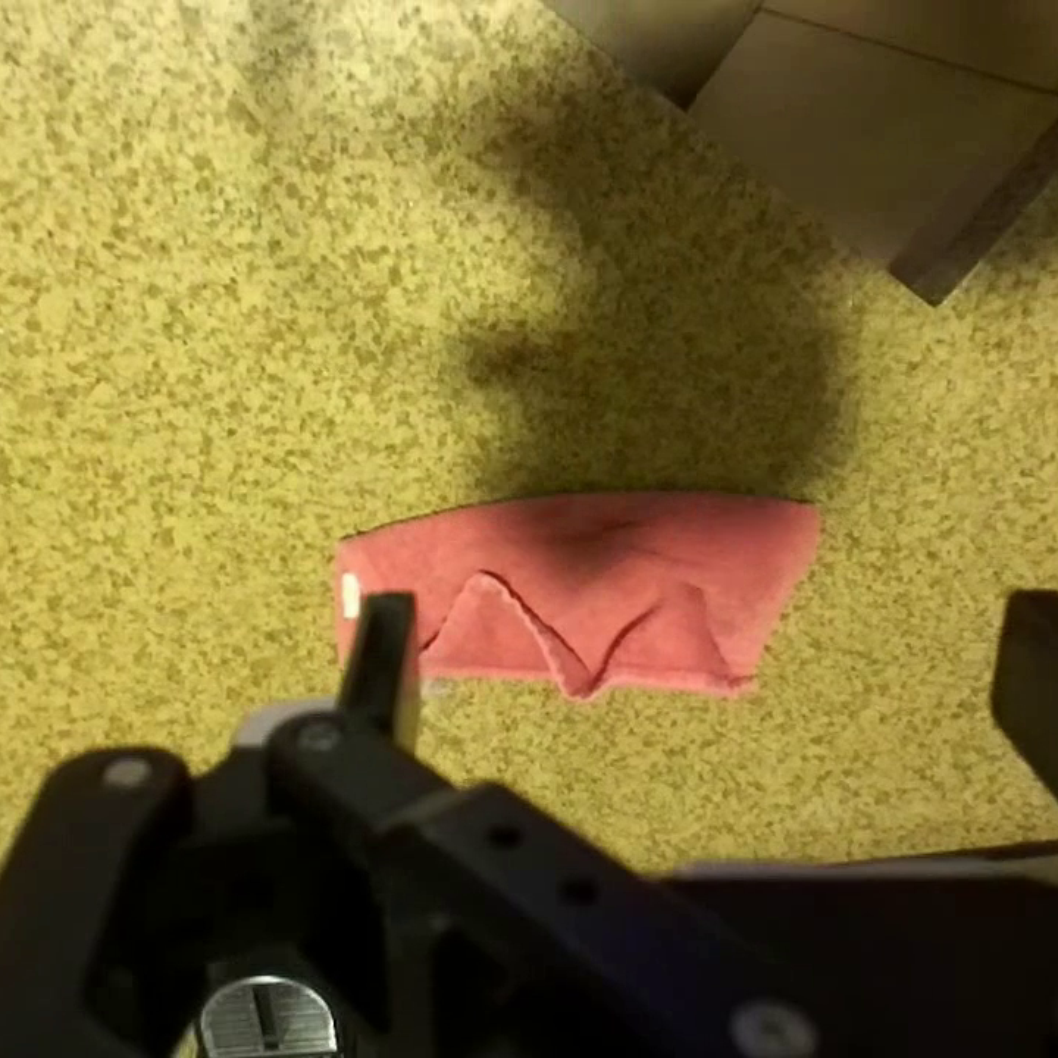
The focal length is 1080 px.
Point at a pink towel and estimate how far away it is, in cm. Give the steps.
Pixel: (625, 535)
Edges: (336, 600), (793, 591)
Size in the image = √((793 - 336)² + (600 - 591)²) = 457 px
Physical size ≈ 26.3 cm
Depth = focal length × physical size / size in the image = 1080 × 26.3 / 457 = 62.2 cm
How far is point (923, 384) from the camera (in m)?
0.591
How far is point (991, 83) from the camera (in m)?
0.536
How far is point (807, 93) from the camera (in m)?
0.528
